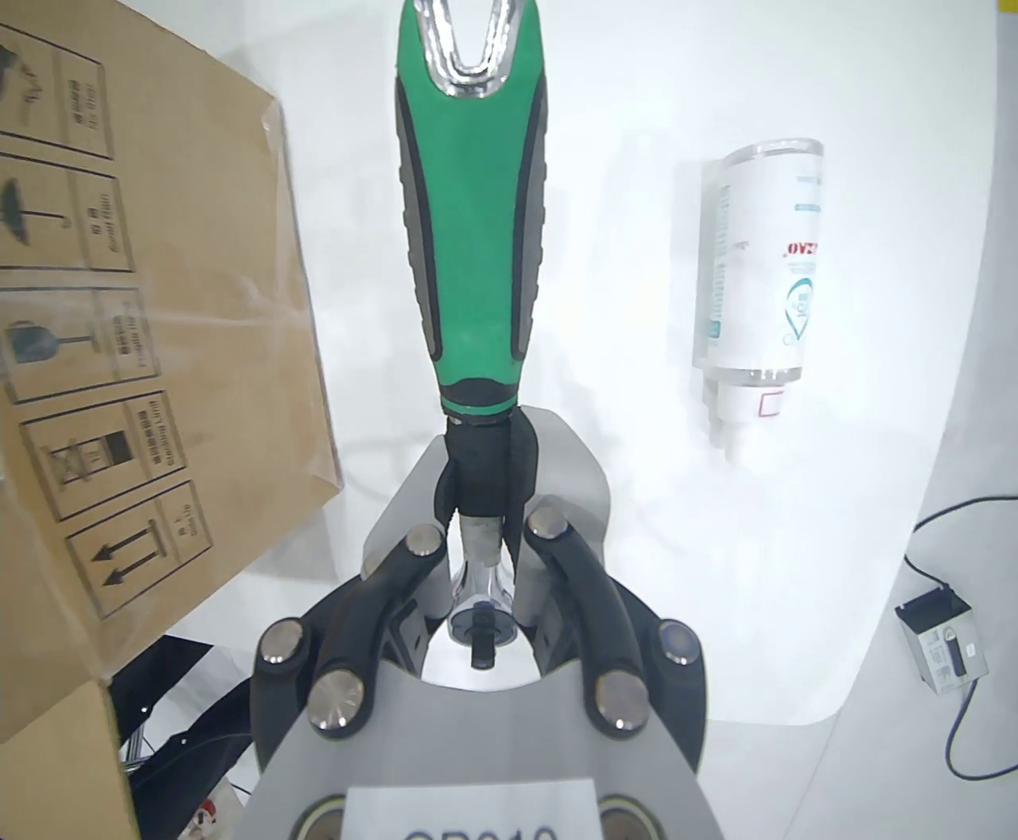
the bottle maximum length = 0.13 m
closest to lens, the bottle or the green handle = the green handle
